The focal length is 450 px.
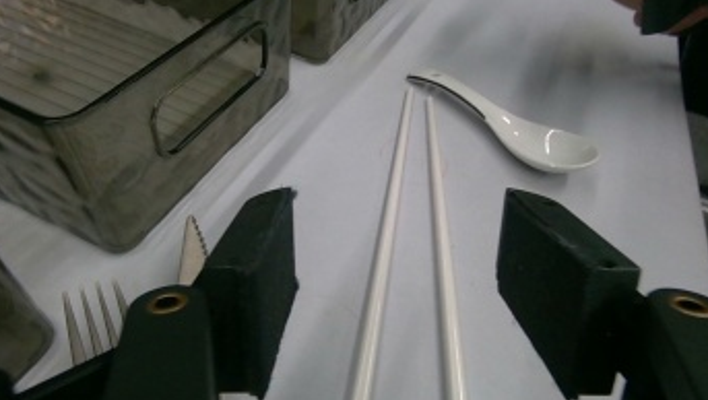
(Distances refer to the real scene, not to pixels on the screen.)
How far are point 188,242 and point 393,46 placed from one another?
0.743 ft

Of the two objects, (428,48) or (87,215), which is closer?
(87,215)

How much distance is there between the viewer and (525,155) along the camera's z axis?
0.258m

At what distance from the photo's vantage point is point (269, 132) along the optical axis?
0.258 meters

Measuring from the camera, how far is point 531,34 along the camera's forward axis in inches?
14.77

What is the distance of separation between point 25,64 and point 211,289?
0.286 meters

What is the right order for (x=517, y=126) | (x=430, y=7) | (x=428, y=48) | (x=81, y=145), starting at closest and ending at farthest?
(x=81, y=145) < (x=517, y=126) < (x=428, y=48) < (x=430, y=7)

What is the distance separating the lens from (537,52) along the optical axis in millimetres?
356

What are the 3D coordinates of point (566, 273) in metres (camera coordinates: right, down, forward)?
(0.036, 0.012, 0.074)

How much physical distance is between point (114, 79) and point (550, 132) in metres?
0.270

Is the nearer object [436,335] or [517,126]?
[436,335]

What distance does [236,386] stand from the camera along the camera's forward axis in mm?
75

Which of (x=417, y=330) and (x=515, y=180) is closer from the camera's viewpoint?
(x=417, y=330)

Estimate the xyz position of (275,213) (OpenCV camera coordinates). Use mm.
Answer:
(-16, 3, 90)

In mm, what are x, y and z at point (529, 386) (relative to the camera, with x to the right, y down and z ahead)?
(72, 76, 182)

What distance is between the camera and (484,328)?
0.196 metres

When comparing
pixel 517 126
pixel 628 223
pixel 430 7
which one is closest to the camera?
pixel 628 223

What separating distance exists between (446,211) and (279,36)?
0.132m

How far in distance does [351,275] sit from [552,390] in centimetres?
9.6

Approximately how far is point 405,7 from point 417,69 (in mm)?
97

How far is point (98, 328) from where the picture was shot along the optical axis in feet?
0.578

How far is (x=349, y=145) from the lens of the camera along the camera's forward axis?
26.1cm

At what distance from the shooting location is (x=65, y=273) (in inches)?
7.45
